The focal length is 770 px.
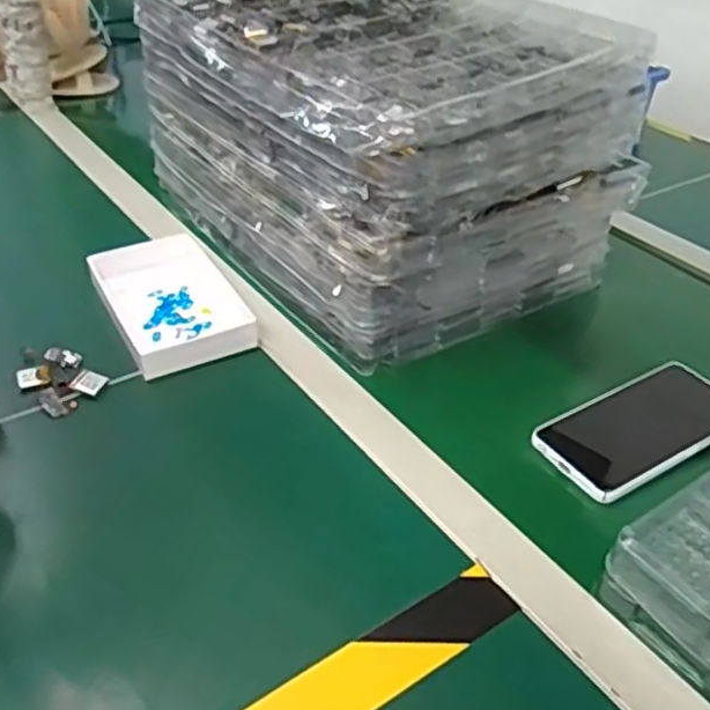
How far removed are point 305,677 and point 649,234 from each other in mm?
541

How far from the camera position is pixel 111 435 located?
0.56 metres

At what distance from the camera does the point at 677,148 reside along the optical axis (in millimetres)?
1130

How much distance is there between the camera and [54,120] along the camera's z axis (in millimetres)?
1098

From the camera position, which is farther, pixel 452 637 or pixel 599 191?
pixel 599 191

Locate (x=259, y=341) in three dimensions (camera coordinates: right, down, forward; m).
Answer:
(-0.079, -0.011, 0.647)

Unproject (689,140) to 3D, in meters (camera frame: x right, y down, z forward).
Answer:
(0.493, -0.316, 1.119)

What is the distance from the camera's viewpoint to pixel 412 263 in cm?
59.7

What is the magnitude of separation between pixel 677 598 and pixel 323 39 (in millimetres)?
560

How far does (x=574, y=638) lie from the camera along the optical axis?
43.5 centimetres

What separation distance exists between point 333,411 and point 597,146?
35.5 cm

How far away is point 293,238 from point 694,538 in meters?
0.41

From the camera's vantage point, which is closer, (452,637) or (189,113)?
(452,637)

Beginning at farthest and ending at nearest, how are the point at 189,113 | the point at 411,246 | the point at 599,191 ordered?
the point at 189,113 → the point at 599,191 → the point at 411,246

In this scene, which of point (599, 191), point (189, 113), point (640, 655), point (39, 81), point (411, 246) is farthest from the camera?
point (39, 81)

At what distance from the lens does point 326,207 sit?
2.104 ft

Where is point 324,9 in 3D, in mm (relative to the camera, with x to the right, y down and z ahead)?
(-31, -352, 785)

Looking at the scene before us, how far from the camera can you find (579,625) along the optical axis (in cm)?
44.3

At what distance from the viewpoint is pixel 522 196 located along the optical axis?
65.4cm

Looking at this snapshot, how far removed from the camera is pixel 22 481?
0.53 meters

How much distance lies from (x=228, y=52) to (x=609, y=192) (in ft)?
1.22

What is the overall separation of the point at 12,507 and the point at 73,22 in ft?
2.79

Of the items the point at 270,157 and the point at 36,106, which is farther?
the point at 36,106
